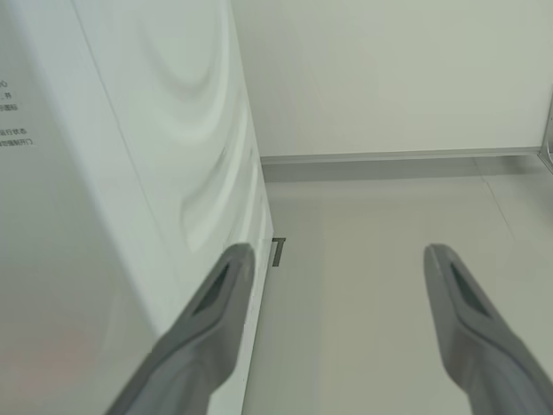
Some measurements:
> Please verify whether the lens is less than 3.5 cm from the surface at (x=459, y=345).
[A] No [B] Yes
A
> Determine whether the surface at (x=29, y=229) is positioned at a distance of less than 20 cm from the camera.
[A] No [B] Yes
A
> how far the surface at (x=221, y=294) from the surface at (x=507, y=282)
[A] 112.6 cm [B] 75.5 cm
B
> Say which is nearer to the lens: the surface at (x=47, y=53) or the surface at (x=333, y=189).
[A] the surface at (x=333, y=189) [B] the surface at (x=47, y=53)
B
